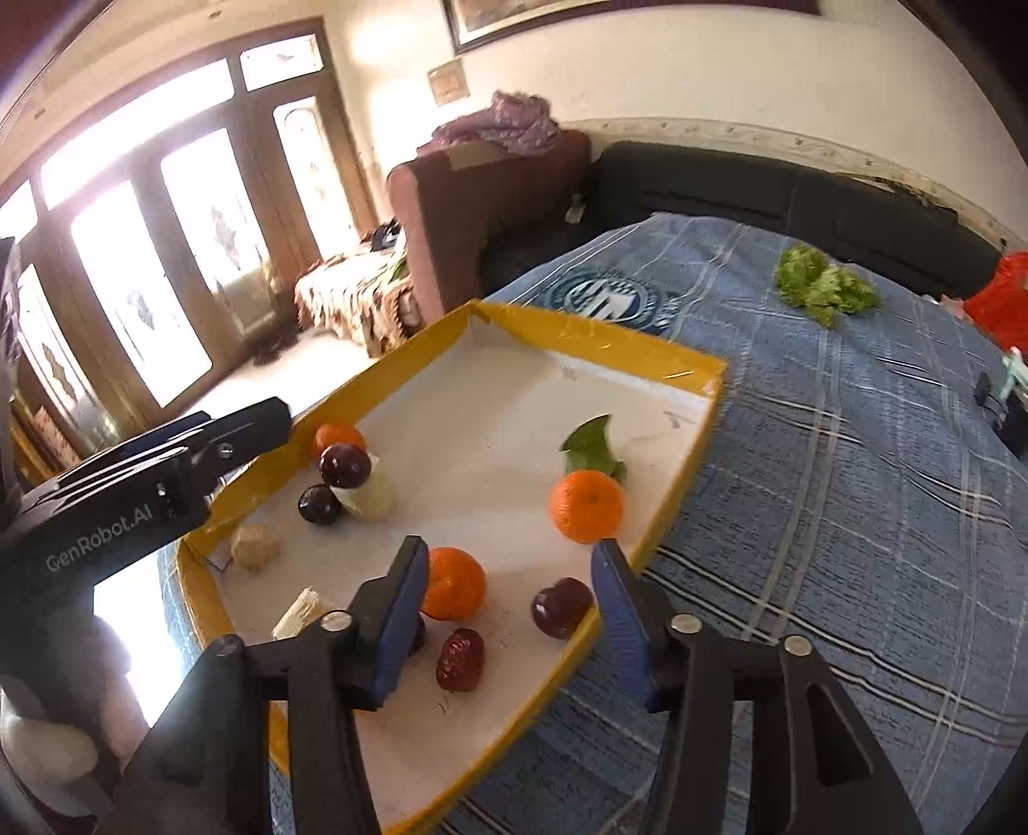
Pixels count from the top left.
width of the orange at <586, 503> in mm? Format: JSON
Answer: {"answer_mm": 38}
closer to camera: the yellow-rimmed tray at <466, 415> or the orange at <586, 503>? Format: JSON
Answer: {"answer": "orange"}
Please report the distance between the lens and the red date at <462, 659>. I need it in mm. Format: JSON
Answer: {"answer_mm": 149}
